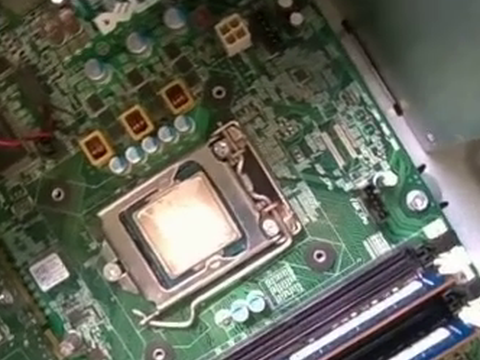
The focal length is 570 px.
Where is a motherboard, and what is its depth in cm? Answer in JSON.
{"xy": [149, 207], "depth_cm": 22.1}
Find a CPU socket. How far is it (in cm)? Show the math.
Pixel: (198, 226)
Endpoints: (119, 277), (271, 175)
Size in pixels = sqrt((271 - 119)**2 + (277 - 175)**2) = 183 px
Real size ~ 7.2 cm
Distance from the camera = focal length * real size / size in pixels = 570 * 7.2 / 183 = 22.4 cm
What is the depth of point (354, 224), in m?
0.225
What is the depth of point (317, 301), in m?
0.221
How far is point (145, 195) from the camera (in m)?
0.222
